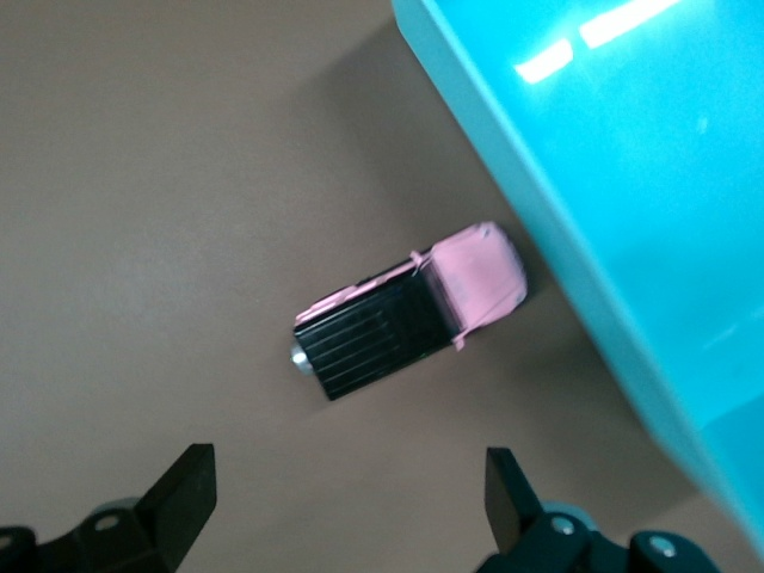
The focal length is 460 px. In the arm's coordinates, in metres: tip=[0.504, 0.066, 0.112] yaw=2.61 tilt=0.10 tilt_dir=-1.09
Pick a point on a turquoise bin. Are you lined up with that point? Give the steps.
Turquoise bin: at (611, 114)
Spot straight below the gripper: (379, 377)
Offset right in the picture ≈ 0.133 m
Offset up in the picture ≈ 0.148 m
Picture right, in the arm's axes = (cos(yaw), sin(yaw)) = (cos(2.61), sin(2.61)) = (-0.862, 0.507)
Picture up, in the arm's axes = (-sin(yaw), cos(yaw)) = (-0.507, -0.862)
Move = offset right × picture right + offset up × picture up = 0.133 × (-0.862, 0.507) + 0.148 × (-0.507, -0.862) = (-0.190, -0.060) m
New position = tip + move = (0.504, 0.066) + (-0.190, -0.060) = (0.314, 0.006) m
Length of the move = √((-0.190)² + (-0.060)²) = 0.199 m
Lined up (within 0.02 m)? 0.199 ≥ 0.02, so no
